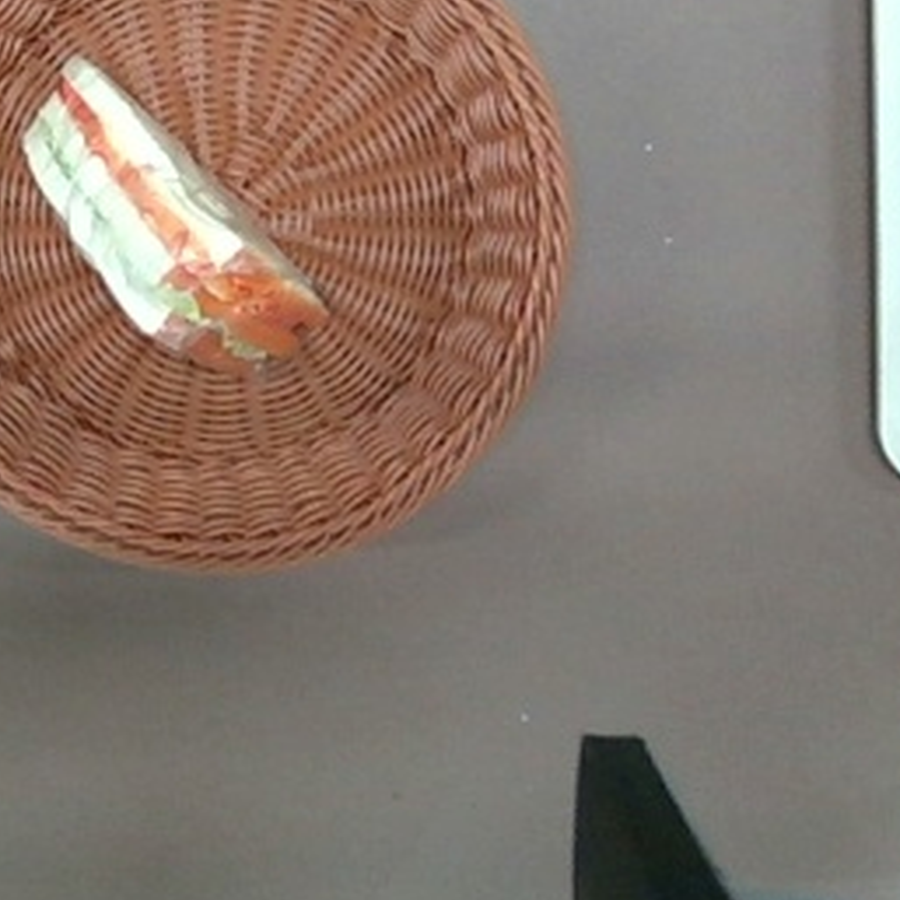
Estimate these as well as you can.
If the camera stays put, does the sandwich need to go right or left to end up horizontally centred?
right
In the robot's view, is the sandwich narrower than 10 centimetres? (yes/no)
yes
